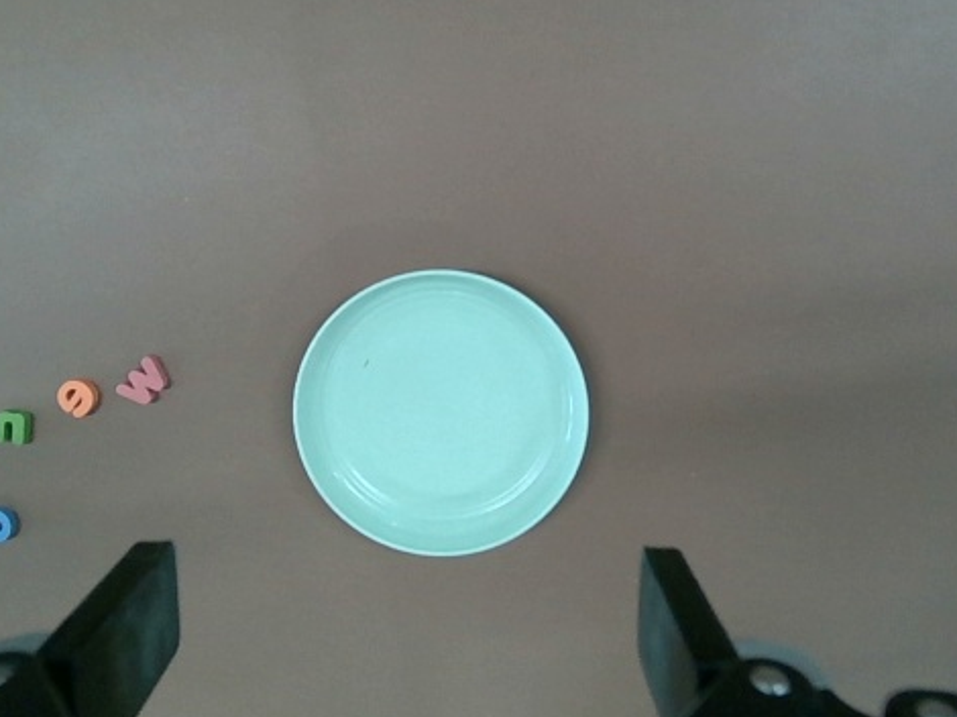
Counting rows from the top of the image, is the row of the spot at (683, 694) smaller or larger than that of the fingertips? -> larger
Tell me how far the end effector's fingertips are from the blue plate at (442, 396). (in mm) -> 384 mm
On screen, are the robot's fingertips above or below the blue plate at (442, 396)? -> below
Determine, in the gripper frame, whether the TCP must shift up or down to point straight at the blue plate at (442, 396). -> down
